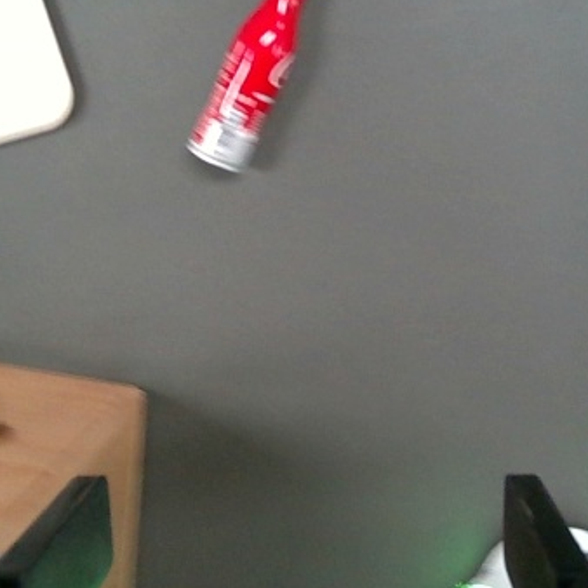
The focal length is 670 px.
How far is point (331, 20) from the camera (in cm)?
60.5
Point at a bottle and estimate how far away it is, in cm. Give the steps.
Pixel: (261, 53)
Edges: (229, 49), (285, 73)
Size in the image = √((285 − 229)² + (73 − 49)²) = 61 px
Actual size ≈ 5.2 cm
Depth = focal length × actual size ÷ size in the image = 670 × 5.2 ÷ 61 = 57.1 cm
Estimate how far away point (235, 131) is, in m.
0.58
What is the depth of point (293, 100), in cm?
62.3
